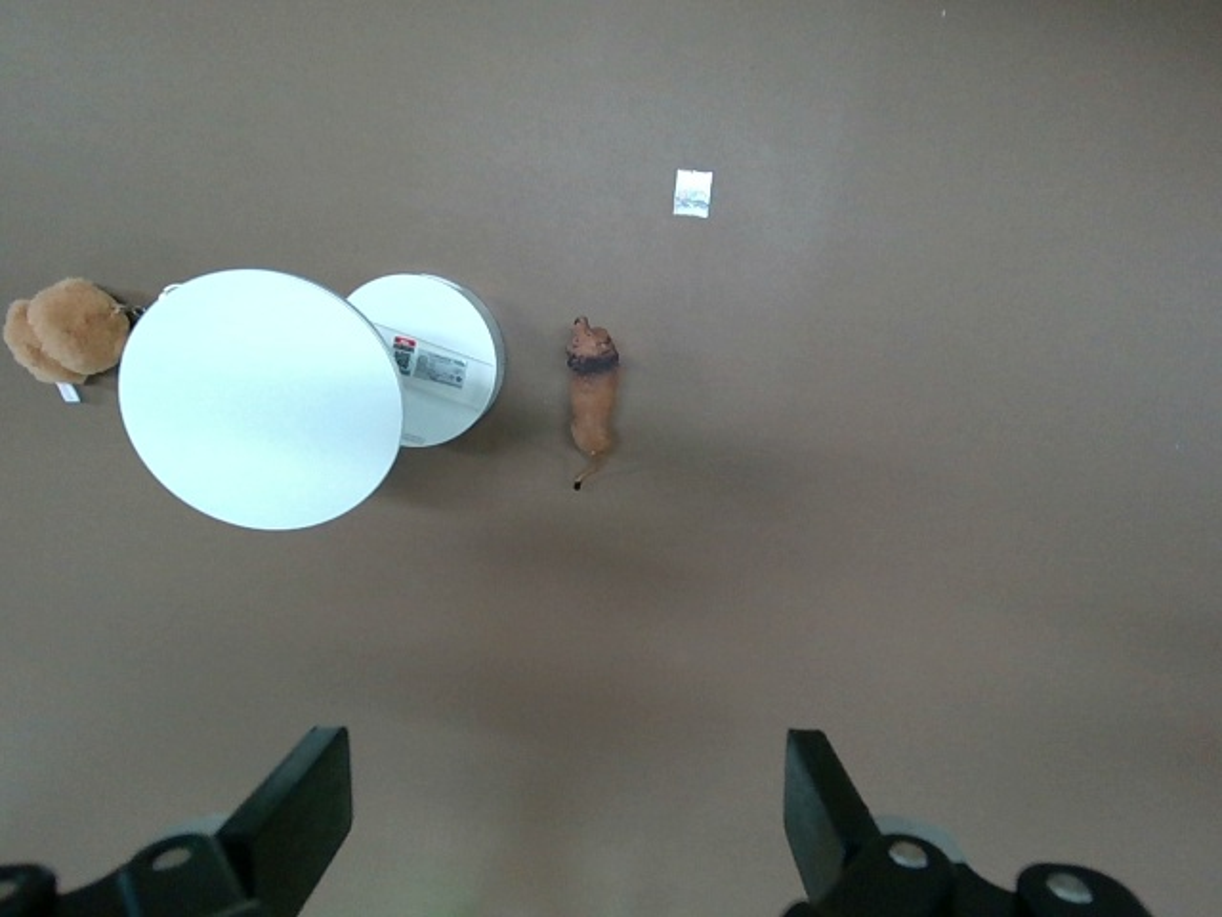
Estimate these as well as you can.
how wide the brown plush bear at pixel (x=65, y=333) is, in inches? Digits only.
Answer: 3.1
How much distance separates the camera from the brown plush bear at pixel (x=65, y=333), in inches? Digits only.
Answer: 19.4
